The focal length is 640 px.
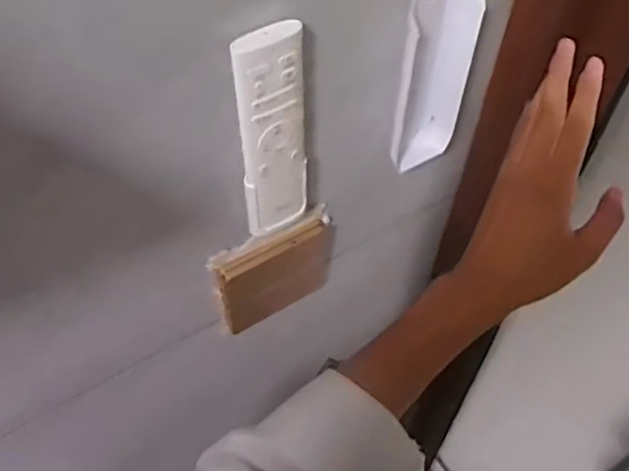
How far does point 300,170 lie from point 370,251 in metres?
0.186

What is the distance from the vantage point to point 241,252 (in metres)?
0.440

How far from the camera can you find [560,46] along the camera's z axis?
40.9cm

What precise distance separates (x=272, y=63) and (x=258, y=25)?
19 mm

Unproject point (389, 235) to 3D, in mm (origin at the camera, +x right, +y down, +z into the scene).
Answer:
(66, 0, 562)

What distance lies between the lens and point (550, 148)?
0.398m

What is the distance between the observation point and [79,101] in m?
0.285

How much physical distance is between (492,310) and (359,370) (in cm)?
9.6

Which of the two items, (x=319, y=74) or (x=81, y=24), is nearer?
(x=81, y=24)

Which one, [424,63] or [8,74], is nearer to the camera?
[8,74]

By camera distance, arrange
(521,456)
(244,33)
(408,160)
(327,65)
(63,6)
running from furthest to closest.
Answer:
(521,456) → (408,160) → (327,65) → (244,33) → (63,6)

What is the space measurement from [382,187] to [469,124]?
0.276 feet

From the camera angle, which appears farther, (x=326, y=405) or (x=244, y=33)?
(x=326, y=405)

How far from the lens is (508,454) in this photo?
94.3 centimetres

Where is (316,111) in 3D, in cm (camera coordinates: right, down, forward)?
(0.1, -7.5, 38.5)

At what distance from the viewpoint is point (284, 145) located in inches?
14.50

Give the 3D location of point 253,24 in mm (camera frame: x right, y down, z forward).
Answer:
(-30, -103, 312)

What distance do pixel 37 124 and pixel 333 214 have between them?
0.827ft

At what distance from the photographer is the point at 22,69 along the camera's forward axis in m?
0.255

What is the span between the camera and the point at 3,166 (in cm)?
29.2

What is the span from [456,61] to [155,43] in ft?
0.665

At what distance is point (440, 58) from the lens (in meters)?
0.408

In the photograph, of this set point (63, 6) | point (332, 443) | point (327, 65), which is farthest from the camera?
point (332, 443)
